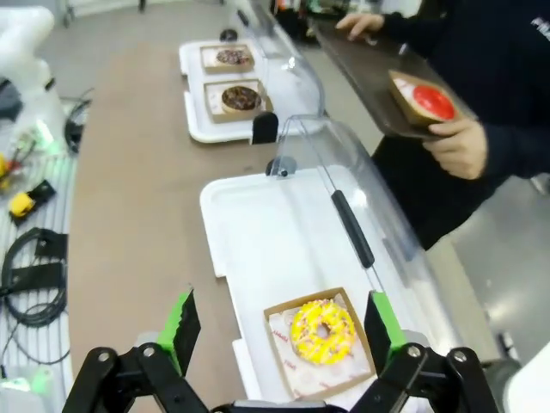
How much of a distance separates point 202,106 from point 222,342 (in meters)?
0.512

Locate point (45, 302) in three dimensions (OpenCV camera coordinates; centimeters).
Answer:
(-49.1, 18.9, 52.0)

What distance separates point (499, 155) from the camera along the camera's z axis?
0.354 metres

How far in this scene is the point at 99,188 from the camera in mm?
536

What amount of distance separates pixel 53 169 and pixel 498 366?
165.8cm

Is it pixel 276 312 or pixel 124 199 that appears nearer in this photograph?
pixel 276 312

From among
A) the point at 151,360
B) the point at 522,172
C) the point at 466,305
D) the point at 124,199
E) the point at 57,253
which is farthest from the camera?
the point at 466,305

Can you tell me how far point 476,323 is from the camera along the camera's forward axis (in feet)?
4.524

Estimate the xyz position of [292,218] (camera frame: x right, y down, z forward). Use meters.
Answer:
(0.031, 0.008, 0.544)

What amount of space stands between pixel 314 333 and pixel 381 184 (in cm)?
22.8

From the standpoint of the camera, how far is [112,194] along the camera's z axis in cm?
53.2

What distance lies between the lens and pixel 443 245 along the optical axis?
1655 mm

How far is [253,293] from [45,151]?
2.482 feet

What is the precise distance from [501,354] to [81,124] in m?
2.260

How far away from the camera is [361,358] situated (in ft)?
1.344

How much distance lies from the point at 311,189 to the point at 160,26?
9.883 feet

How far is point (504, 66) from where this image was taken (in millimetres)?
380

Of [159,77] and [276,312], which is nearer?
[276,312]

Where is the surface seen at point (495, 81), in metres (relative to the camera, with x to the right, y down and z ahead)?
(0.381, -0.229, 0.406)

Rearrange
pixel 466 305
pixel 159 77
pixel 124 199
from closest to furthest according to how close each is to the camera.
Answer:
pixel 124 199 → pixel 159 77 → pixel 466 305

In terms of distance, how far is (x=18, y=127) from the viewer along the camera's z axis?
2.151ft

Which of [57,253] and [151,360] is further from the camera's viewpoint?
[57,253]

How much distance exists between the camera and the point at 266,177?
1.850 ft
